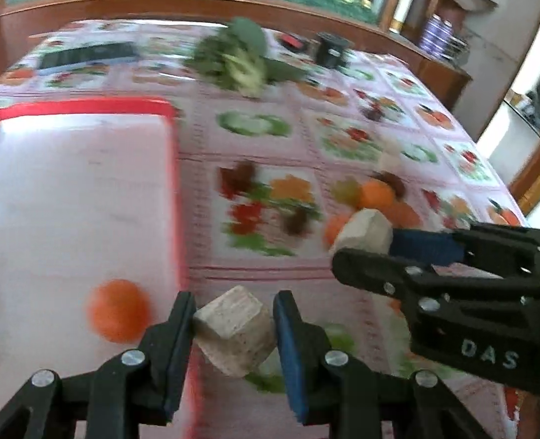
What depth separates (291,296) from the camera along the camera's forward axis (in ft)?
0.371

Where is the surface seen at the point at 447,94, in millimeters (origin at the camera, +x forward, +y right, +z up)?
(1412, 1024, 691)

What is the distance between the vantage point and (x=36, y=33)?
82.2cm

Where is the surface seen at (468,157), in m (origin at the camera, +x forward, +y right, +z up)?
(0.439, 0.345, 0.104)

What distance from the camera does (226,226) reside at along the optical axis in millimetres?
234

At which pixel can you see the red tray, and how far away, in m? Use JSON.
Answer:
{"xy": [39, 110], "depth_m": 0.234}

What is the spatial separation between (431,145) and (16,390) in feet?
1.837

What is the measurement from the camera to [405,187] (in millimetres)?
336

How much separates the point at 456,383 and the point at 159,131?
0.357 m

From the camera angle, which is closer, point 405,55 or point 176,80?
point 176,80

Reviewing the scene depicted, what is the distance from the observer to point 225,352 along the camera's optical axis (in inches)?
3.83

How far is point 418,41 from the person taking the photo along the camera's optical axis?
127.9 cm

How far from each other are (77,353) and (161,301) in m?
0.064

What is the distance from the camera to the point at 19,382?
0.113 metres

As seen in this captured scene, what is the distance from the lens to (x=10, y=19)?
710 mm

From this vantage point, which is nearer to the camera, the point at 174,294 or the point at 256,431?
the point at 256,431

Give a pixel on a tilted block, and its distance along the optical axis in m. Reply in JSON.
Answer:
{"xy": [235, 336], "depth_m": 0.096}

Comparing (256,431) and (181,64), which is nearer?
(256,431)

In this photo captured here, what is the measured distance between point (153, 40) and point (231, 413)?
55.7 centimetres
